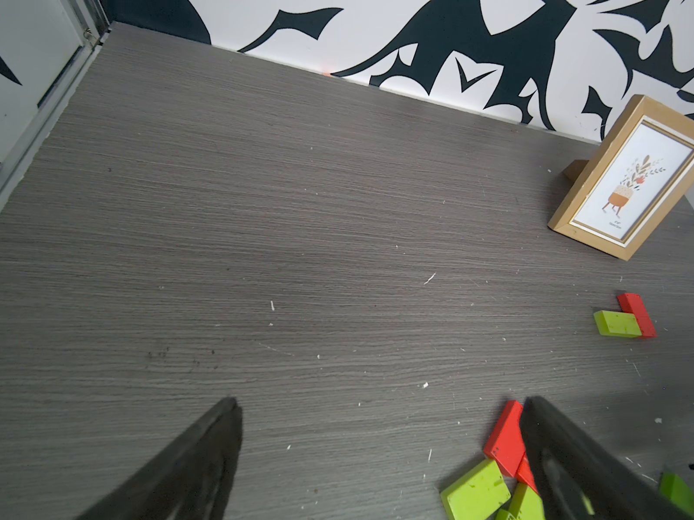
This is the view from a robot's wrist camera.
Which horizontal and vertical shift centers the end effector on the lime green block at (477, 494)?
=> 0.090 meters right, 0.212 meters down
